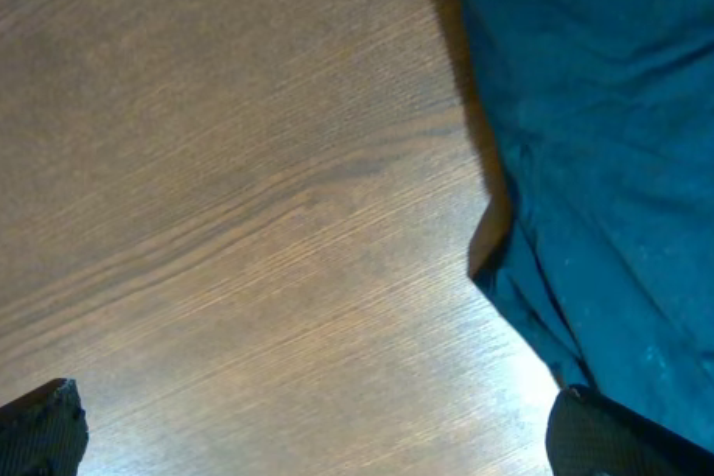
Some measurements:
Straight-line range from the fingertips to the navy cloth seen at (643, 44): 10.8 inches.
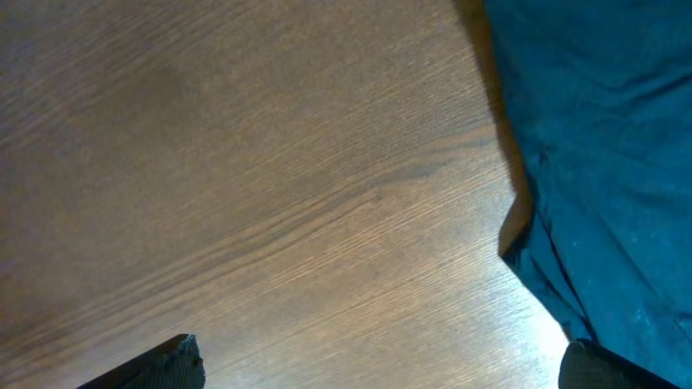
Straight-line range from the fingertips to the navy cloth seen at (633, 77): 10.8 inches.
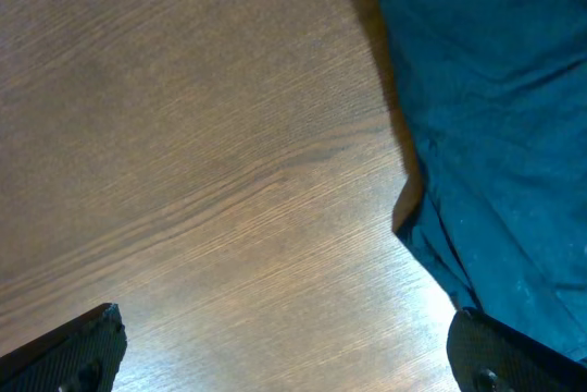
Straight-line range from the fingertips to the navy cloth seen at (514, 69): 10.8 inches.
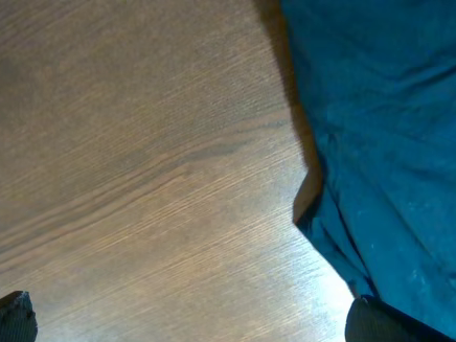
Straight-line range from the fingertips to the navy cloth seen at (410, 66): 10.8 inches.
